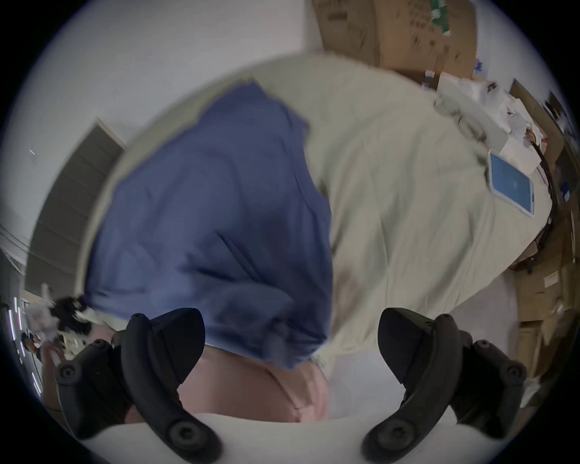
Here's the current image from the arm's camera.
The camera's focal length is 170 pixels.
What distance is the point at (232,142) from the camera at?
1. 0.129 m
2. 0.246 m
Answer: 2
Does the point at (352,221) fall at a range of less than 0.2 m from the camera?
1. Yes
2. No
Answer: 1
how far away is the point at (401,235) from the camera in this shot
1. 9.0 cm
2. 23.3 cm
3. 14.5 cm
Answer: 3
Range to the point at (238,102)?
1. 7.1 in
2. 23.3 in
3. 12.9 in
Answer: 3
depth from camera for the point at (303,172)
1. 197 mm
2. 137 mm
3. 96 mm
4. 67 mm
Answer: 1
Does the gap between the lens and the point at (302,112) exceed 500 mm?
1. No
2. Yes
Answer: 1
